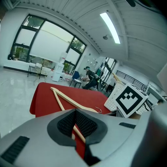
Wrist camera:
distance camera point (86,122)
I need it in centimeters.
~7.5 centimeters

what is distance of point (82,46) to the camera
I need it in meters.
~2.665 meters

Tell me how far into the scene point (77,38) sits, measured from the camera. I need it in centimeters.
~225.2 centimeters

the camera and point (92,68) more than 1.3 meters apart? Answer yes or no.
yes

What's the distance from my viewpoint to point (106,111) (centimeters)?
~31.4 centimeters

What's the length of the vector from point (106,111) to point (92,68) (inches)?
~118.3 inches

